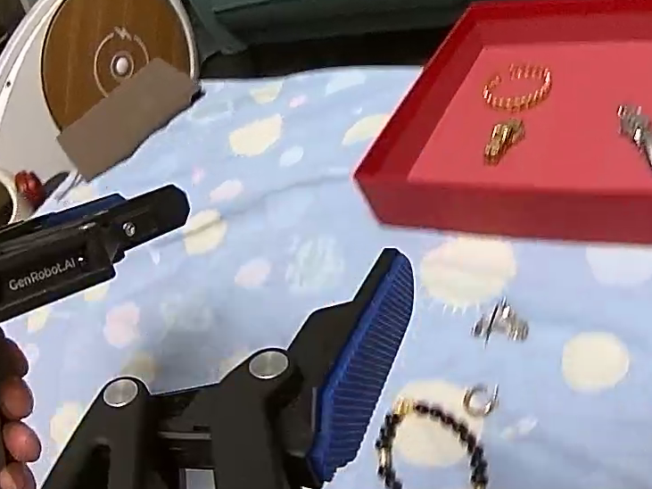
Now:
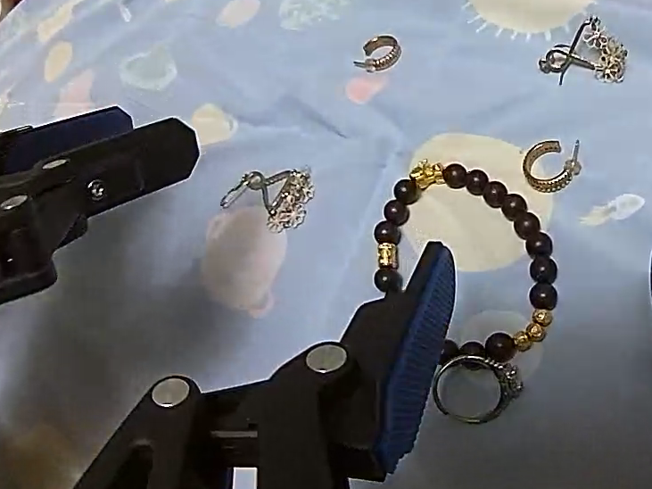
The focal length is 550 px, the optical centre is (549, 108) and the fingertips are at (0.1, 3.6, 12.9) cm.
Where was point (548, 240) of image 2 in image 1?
[480, 447]
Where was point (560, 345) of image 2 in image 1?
out of view
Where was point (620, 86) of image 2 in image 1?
[524, 344]
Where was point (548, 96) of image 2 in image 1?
[478, 354]
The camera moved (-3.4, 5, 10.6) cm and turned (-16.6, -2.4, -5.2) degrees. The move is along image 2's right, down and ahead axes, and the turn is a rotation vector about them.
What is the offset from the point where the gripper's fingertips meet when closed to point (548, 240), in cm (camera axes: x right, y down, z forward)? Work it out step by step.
In image 1: (480, 447)
Lens distortion: too large to triangulate
Depth ≈ 16.0 cm
Right of the camera = (x - centre x) × depth / focal length = (548 - 549) × 16.0 / 550 = 0.0 cm
Down from the camera = (y - centre y) × depth / focal length = (240 - 108) × 16.0 / 550 = 3.8 cm
Offset = (right, down, depth) - fingertips = (0.0, 3.8, 16.0) - (0.1, 3.6, 12.9) = (-0.1, 0.2, 3.1) cm
Between the fingers? no
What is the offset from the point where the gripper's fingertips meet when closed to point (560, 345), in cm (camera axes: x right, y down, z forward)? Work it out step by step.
In image 1: out of view, so can't triangulate
Depth ≈ 14.0 cm
Right of the camera ≈ 0.3 cm
Down from the camera ≈ 6.5 cm
Offset = (right, down, depth) - fingertips = (0.3, 6.5, 14.0) - (0.1, 3.6, 12.9) = (0.2, 2.9, 1.1) cm
Between the fingers? no
